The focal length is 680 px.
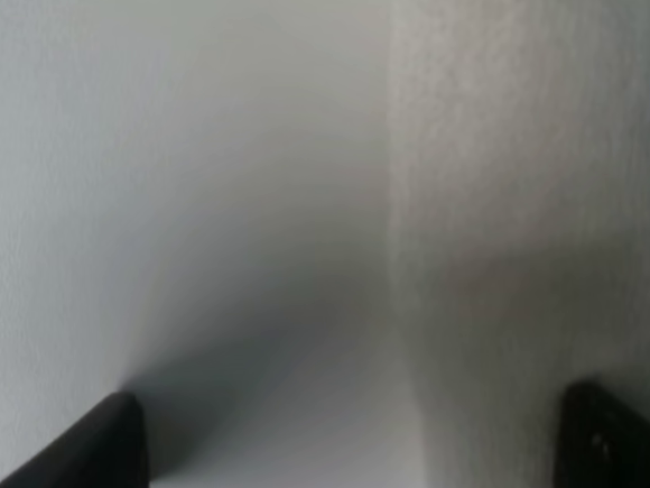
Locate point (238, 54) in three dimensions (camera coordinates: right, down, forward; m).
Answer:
(-0.014, -0.030, 0.107)

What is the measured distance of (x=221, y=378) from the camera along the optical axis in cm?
11.6

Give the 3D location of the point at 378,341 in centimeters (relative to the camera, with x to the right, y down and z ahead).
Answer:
(0.9, 1.7, 11.6)

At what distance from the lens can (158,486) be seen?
4.68 inches

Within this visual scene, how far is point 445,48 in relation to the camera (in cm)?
10.4

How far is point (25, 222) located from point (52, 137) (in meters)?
0.01

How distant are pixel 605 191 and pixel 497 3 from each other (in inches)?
1.34

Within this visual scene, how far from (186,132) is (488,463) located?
74mm

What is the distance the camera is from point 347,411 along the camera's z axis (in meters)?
0.12

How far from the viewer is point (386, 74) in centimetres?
10.6

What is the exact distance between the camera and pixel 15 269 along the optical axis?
11.3 centimetres

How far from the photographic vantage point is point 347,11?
0.346 feet

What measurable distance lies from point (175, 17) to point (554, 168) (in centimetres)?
6.4

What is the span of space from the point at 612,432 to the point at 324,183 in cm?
5.5

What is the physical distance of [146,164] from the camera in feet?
0.36

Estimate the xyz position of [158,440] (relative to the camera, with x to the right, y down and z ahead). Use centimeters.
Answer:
(-2.9, 3.4, 11.7)

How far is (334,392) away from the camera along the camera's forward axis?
4.63 inches

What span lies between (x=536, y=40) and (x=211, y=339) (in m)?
0.07
